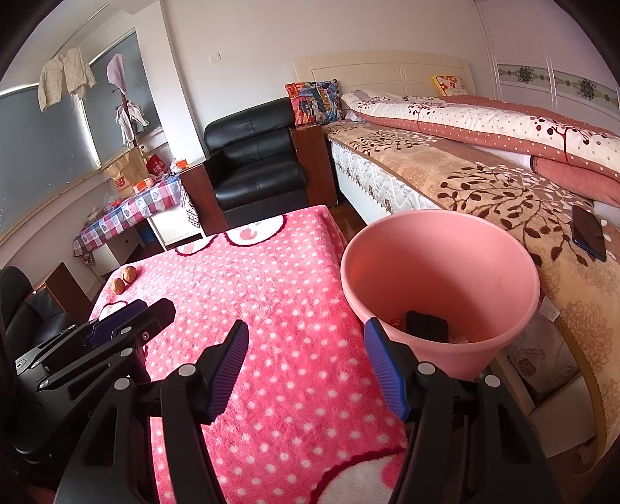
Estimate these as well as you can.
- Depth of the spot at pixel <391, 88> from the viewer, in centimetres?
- Approximately 154.6 centimetres.
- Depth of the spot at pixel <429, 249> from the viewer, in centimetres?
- Approximately 32.5 centimetres.
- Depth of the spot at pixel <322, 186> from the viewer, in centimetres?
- Approximately 144.3 centimetres.
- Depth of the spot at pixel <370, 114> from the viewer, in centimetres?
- Approximately 112.3 centimetres.
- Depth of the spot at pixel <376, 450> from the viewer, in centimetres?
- Approximately 12.5 centimetres.
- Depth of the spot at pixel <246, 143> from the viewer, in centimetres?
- Approximately 163.5 centimetres.
